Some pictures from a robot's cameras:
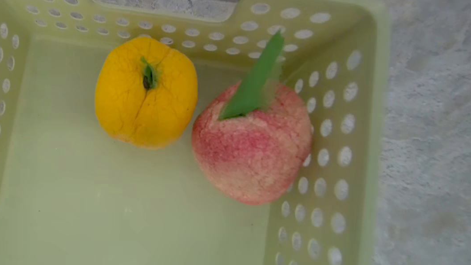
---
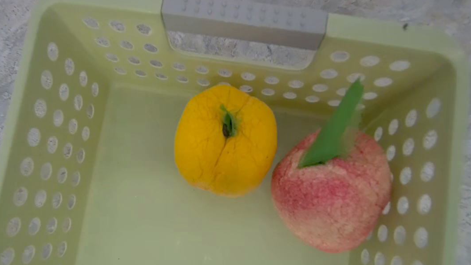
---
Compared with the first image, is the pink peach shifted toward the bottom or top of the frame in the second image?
bottom
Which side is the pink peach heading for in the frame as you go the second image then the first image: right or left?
left
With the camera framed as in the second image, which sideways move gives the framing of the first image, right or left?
right
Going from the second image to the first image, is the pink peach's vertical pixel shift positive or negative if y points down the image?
negative
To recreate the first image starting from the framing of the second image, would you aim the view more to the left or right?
right
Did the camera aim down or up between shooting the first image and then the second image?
up
